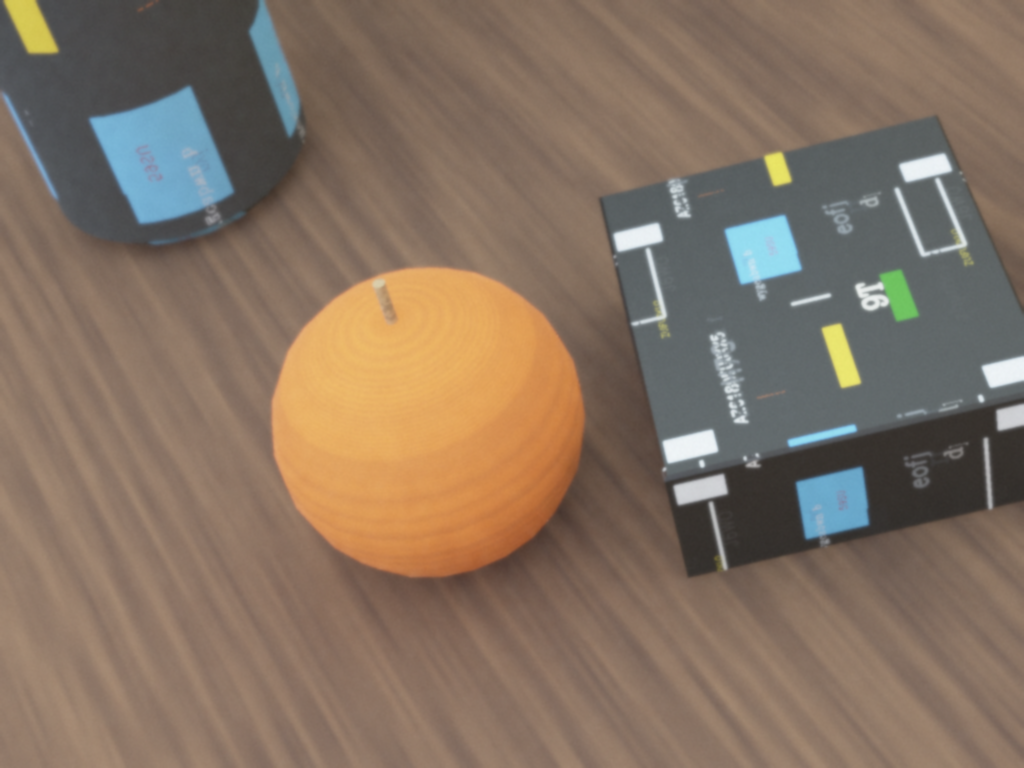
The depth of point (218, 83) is 0.49 meters.
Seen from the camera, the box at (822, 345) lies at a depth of 0.40 meters.
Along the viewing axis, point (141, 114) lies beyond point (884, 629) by 0.09 meters.
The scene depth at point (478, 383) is 0.38 meters.
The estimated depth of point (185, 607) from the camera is 0.43 meters.
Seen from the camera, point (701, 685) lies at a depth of 0.39 meters.
